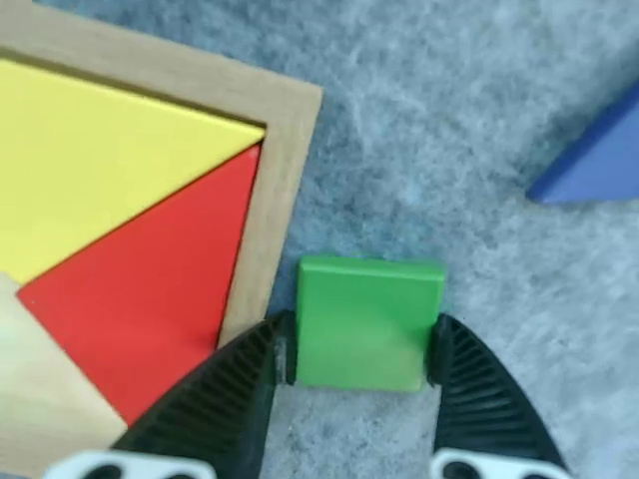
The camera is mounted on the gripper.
Question: Of the right or left border of the picture, which does the yellow triangle at <92, 152> sit away from?
Answer: right

Question: If the arm must grab whichever item is horizontally nearer the right edge of the image, which does it take, the green square or the dark blue triangle at <597, 170>?
Answer: the dark blue triangle

Question: Slicing the image top to bottom at a point between the yellow triangle at <92, 152> and the green square, would the yellow triangle at <92, 152> be in the right or left half?
Answer: left

Question: Which direction, right or left in the image, do you nudge the dark blue triangle at <597, 170> to move it farther from the red triangle at <132, 306>?
Answer: right

